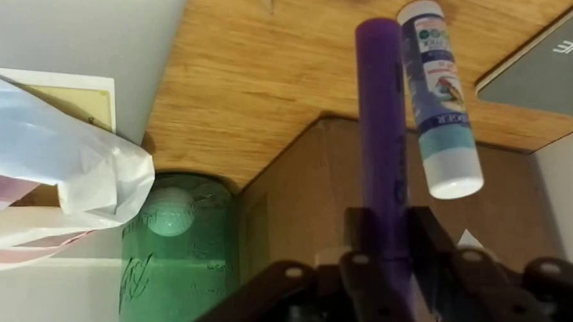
Please report the distance between the lens and the spot at (480, 23). (Unit: cm) Leave out the unit.
24.0
Please report the distance between the lens and the spot at (8, 219). (Unit: cm) Leave out the unit.
29.9
Please report the distance between the lens and the spot at (398, 250). (Unit: cm) Leave out the unit.
15.4
Please report the distance between the lens and the spot at (357, 311). (Unit: cm) Leave out the unit.
9.6
